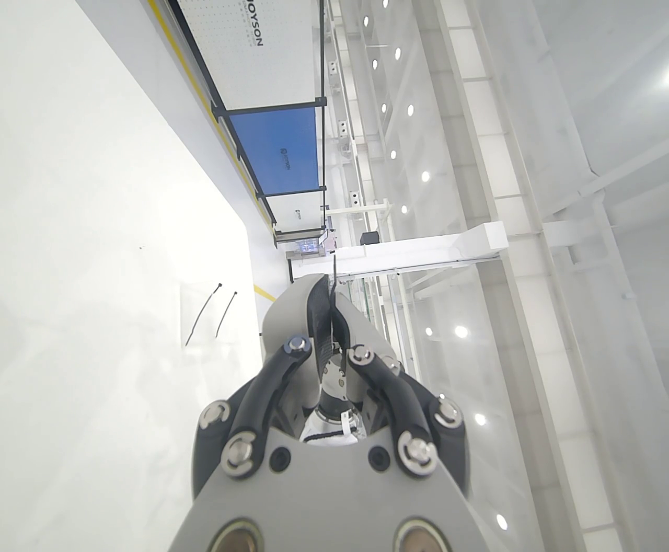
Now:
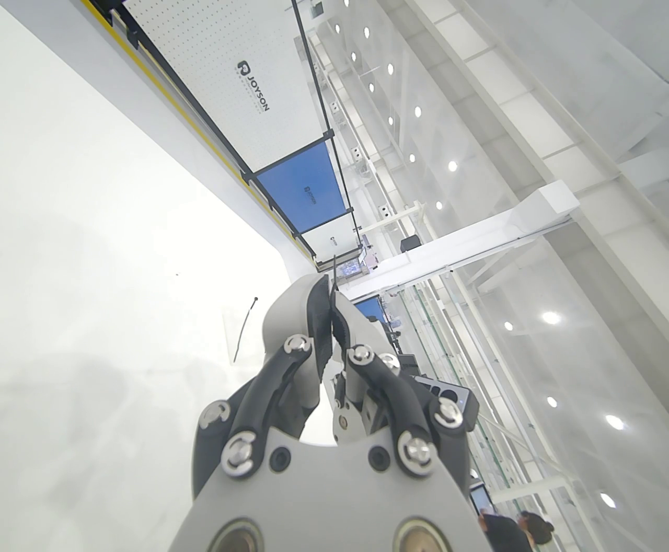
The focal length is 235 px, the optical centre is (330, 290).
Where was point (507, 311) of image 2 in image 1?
[431, 318]
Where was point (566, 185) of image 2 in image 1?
[504, 227]
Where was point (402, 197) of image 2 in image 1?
[374, 190]
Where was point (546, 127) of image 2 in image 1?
[508, 171]
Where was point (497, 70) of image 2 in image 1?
[488, 102]
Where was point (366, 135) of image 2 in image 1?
[356, 112]
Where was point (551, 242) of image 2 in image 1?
[479, 270]
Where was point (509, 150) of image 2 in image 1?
[473, 180]
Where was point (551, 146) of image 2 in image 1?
[504, 190]
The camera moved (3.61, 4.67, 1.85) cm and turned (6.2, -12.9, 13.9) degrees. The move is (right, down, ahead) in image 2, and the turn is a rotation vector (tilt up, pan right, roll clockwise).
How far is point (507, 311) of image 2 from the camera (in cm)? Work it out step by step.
Same point in image 1: (431, 318)
Lens distortion: small
Corrected for the turn = (431, 318) rotated by (-6.2, 12.9, -13.9) degrees = (511, 314)
Parallax in x = 511 - 507 = 4 px, too small to triangulate
Depth: about 356.6 cm
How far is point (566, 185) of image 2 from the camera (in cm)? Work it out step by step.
Same point in image 1: (504, 227)
Lens distortion: small
Corrected for the turn = (504, 227) rotated by (-6.2, 12.9, -13.9) degrees = (571, 189)
Parallax in x = 571 - 566 = 5 px, too small to triangulate
Depth: about 204.7 cm
